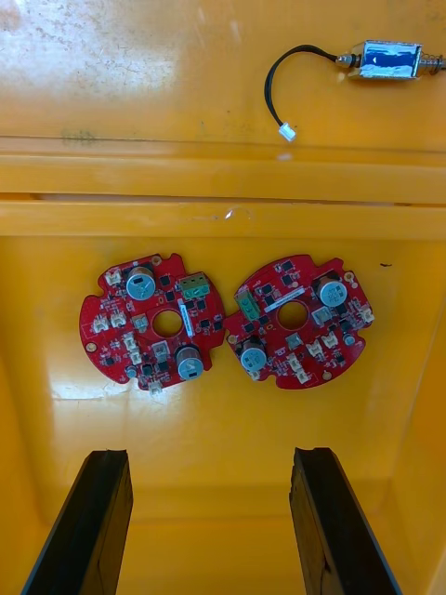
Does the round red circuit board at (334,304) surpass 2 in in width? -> Yes
